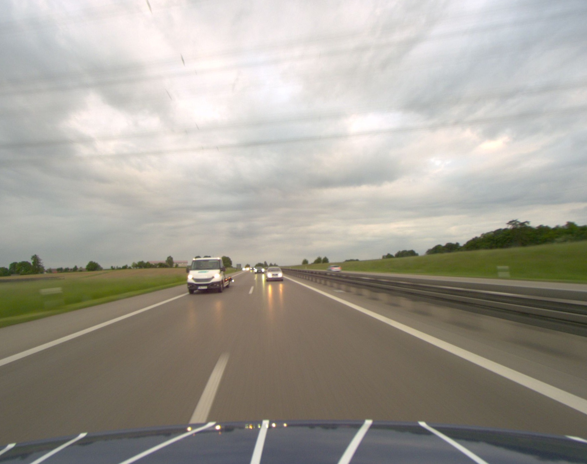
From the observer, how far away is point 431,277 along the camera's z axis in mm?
34134

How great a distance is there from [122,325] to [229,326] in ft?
11.1

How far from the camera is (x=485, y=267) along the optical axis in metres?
35.6

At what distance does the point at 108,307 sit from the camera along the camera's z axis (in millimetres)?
12860

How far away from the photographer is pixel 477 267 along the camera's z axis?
3677cm

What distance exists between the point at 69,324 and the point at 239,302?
6.50m

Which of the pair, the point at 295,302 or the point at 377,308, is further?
the point at 295,302

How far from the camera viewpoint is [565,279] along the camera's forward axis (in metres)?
23.4

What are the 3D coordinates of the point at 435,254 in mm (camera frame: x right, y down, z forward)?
(24726, 4220, 56404)

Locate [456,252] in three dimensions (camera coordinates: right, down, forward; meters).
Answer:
(25.42, 3.51, 50.72)

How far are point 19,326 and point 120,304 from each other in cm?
549

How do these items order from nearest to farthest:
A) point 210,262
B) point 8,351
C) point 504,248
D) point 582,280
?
point 8,351 < point 210,262 < point 582,280 < point 504,248

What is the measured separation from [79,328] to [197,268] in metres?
9.77

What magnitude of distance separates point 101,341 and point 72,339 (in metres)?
0.93

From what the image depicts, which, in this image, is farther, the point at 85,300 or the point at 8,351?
the point at 85,300

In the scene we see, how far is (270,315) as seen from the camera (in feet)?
32.4

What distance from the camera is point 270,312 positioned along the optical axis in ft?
34.2

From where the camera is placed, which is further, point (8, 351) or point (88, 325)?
point (88, 325)

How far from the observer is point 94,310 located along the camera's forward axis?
1189 centimetres

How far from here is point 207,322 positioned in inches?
341

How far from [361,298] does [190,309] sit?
8.20 metres

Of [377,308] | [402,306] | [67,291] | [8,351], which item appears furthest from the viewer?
[67,291]

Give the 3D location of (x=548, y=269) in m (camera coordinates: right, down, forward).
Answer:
(21.59, 3.41, 28.00)
